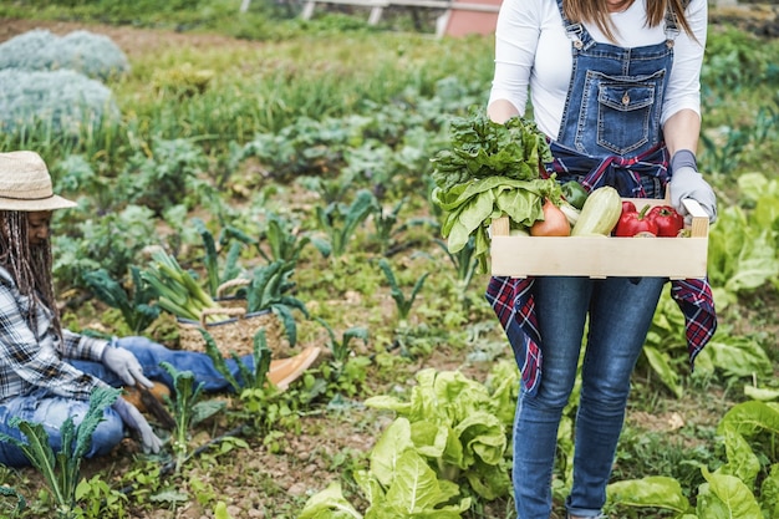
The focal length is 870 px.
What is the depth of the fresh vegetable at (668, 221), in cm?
210.5
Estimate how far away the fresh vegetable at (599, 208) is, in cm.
205.9
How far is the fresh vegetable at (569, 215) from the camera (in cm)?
209.8
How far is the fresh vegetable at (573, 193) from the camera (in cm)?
218.8
